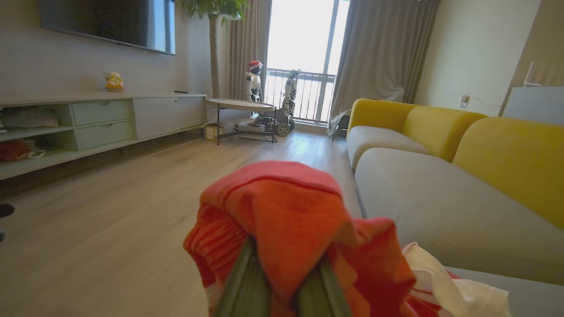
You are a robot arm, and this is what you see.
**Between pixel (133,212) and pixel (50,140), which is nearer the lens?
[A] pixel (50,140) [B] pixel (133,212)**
B

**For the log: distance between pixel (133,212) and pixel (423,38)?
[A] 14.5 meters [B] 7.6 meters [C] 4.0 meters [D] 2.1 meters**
C

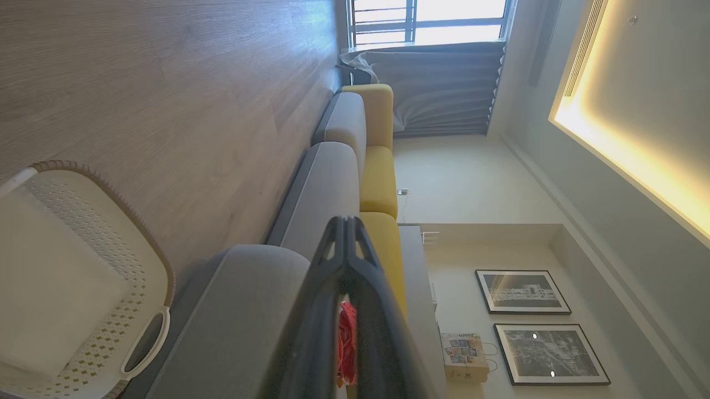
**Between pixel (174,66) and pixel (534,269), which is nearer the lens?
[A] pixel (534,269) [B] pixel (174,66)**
B

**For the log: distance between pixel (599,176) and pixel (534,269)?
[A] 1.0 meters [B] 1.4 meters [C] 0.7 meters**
A

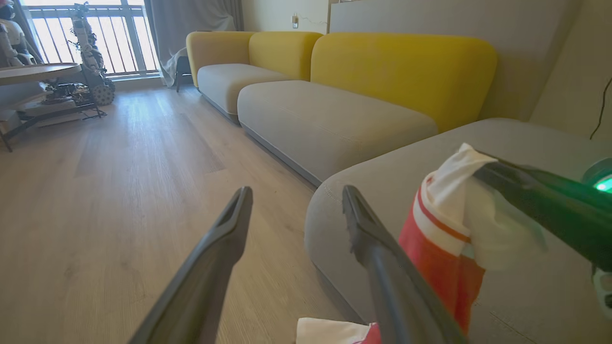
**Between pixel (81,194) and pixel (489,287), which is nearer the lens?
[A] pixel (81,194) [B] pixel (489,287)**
B

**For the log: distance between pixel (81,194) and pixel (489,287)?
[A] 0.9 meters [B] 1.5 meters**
B

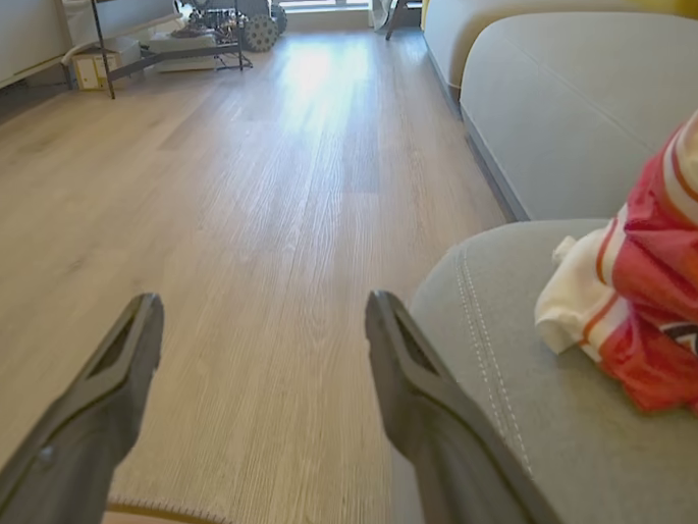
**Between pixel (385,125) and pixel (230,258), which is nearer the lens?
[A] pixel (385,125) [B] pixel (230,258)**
B

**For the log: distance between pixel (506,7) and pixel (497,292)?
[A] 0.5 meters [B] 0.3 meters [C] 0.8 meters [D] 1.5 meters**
D

